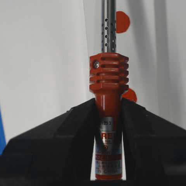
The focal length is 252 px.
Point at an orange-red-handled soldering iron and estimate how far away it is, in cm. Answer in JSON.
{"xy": [108, 77], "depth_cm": 14.4}
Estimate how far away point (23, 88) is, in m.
0.22
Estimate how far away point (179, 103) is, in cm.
22.4
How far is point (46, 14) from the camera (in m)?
0.21
